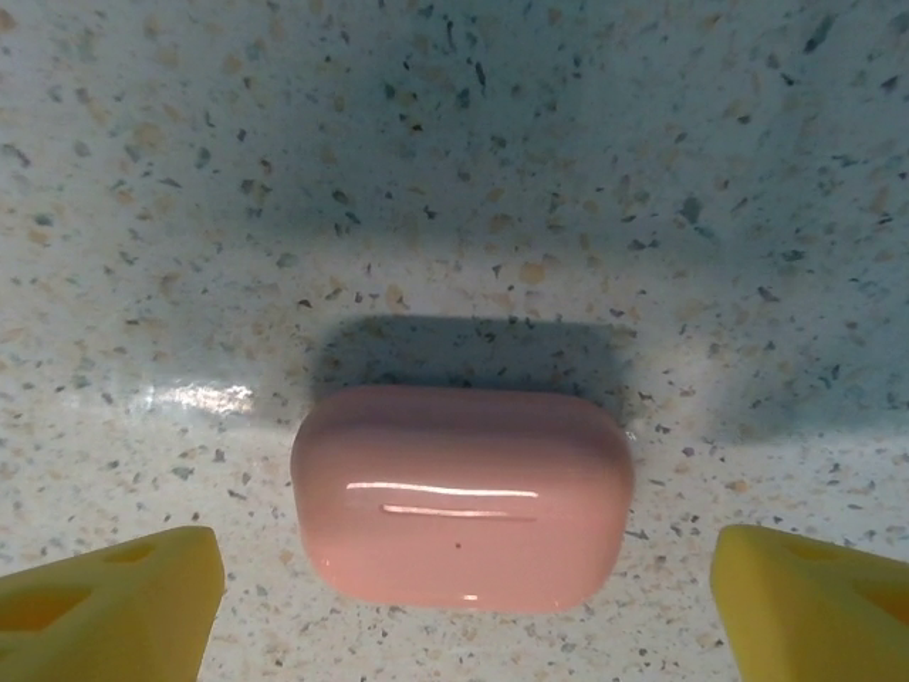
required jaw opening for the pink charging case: 40 mm
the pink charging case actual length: 57 mm
